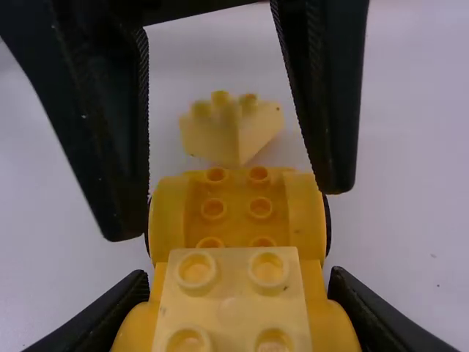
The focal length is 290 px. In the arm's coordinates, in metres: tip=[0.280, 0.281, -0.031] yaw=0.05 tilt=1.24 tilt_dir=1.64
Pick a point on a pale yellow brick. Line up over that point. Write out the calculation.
Pale yellow brick: pixel (232, 294)
Where the gripper would land: (237, 284)
Gap right in the picture ~ 0.000 m
Gap up in the picture ~ -0.015 m
Picture right, in the arm's axes = (cos(yaw), sin(yaw)) = (cos(0.05), sin(0.05)) = (0.999, 0.050)
Picture up, in the arm's axes = (-sin(yaw), cos(yaw)) = (-0.050, 0.999)
Move = gap right * picture right + gap up * picture up = 0.000 * (0.999, 0.050) + (-0.015) * (-0.050, 0.999) = (0.001, -0.015) m
New position = tip + move = (0.280, 0.281) + (0.001, -0.015) = (0.281, 0.266) m
Length of the move = sqrt(0.001**2 + (-0.015)**2) = 0.015 m
Lined up to begin with (within 0.02 m)? 0.015 < 0.02, so yes
